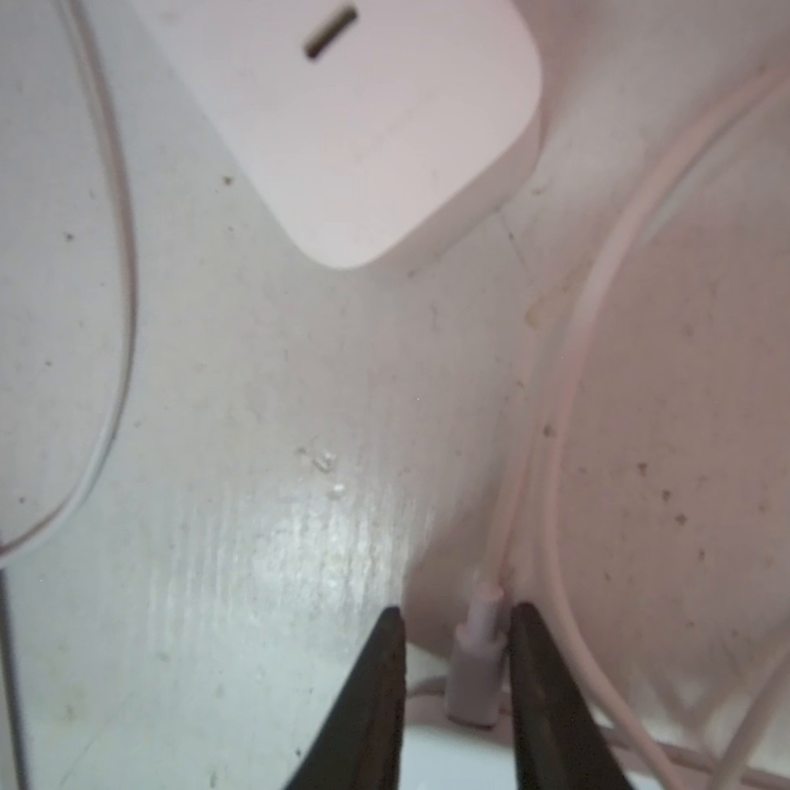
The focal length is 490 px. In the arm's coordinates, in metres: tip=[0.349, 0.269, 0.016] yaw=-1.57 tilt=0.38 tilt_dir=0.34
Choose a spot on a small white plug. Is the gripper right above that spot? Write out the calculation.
Small white plug: at (476, 662)
Where the gripper would land: (466, 630)
Offset right in the picture ≈ 0.002 m
Offset up in the picture ≈ -0.006 m
Picture right, in the arm's axes = (cos(yaw), sin(yaw)) = (cos(-1.57), sin(-1.57)) = (0.001, -1.000)
Picture up, in the arm's axes = (-sin(yaw), cos(yaw)) = (1.000, 0.001)
Move = offset right · picture right + offset up · picture up = 0.002 · (0.001, -1.000) + (-0.006) · (1.000, 0.001) = (-0.006, -0.002) m
Target = tip + move = (0.349, 0.269) + (-0.006, -0.002) = (0.343, 0.267) m
Distance to move = √((-0.006)² + (-0.002)²) = 0.006 m
Lined up (within 0.02 m)? 0.006 < 0.02, so yes
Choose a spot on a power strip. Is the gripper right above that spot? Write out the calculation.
Power strip: at (378, 132)
Where the gripper would land: (466, 630)
Offset right in the picture ≈ -0.010 m
Offset up in the picture ≈ 0.082 m
Picture right, in the arm's axes = (cos(yaw), sin(yaw)) = (cos(-1.57), sin(-1.57)) = (0.001, -1.000)
Picture up, in the arm's axes = (-sin(yaw), cos(yaw)) = (1.000, 0.001)
Move = offset right · picture right + offset up · picture up = -0.010 · (0.001, -1.000) + 0.082 · (1.000, 0.001) = (0.082, 0.010) m
Target = tip + move = (0.349, 0.269) + (0.082, 0.010) = (0.431, 0.279) m
Distance to move = √(0.082² + 0.010²) = 0.083 m
Lined up (within 0.02 m)? 0.083 ≥ 0.02, so no
